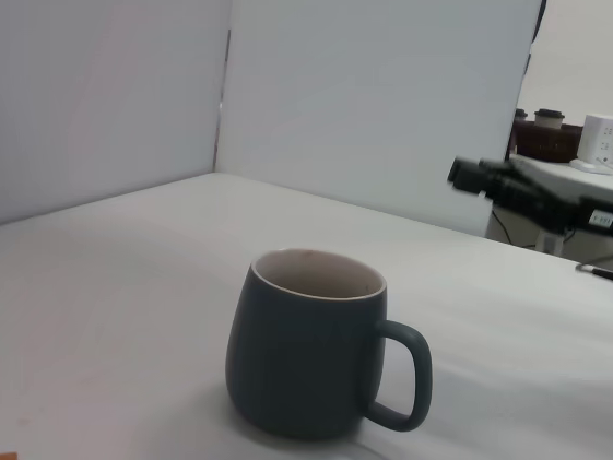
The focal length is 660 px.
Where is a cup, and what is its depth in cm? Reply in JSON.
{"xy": [305, 356], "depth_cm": 35.6}
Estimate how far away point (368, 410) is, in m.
0.38
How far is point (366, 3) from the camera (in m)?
0.84
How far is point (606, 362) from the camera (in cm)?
54.2
